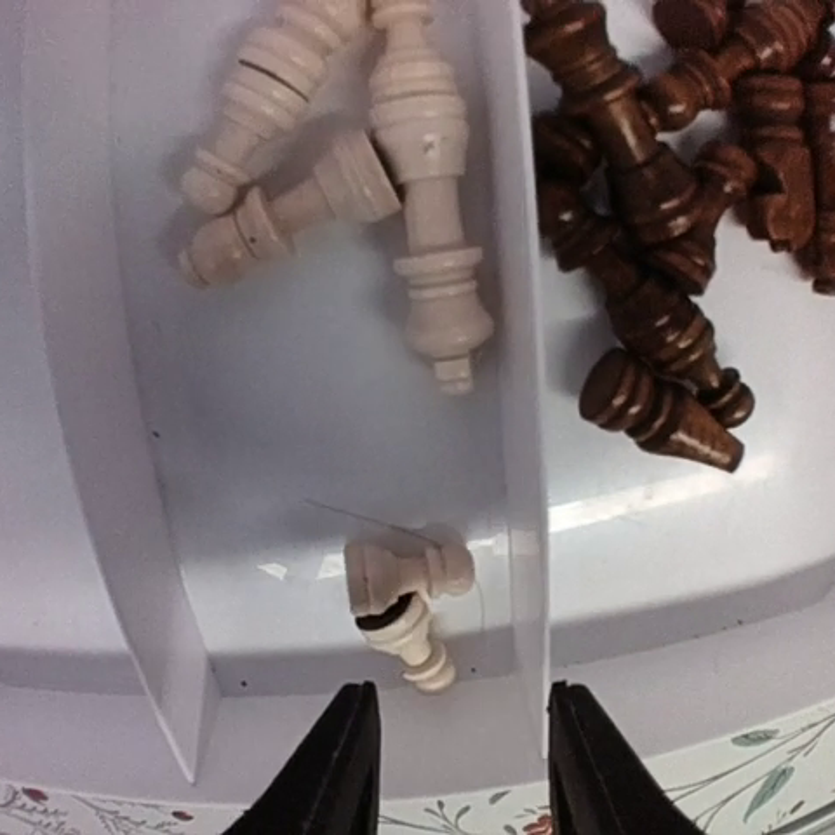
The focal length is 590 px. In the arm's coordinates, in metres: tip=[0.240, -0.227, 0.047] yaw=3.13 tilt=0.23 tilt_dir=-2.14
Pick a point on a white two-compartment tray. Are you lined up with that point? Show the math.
White two-compartment tray: pixel (138, 444)
Going straight down, the gripper lands at: (445, 604)
Gap right in the picture: about -0.064 m
Gap up in the picture: about 0.038 m
Picture right, in the arm's axes = (cos(yaw), sin(yaw)) = (cos(3.13), sin(3.13)) = (-1.000, 0.012)
Picture up, in the arm's axes = (-sin(yaw), cos(yaw)) = (-0.012, -1.000)
Move = gap right * picture right + gap up * picture up = -0.064 * (-1.000, 0.012) + 0.038 * (-0.012, -1.000) = (0.064, -0.039) m
New position = tip + move = (0.240, -0.227) + (0.064, -0.039) = (0.304, -0.266) m
Distance to move = sqrt(0.064^2 + (-0.039)^2) = 0.075 m
Lined up (within 0.02 m)? 0.075 >= 0.02, so no
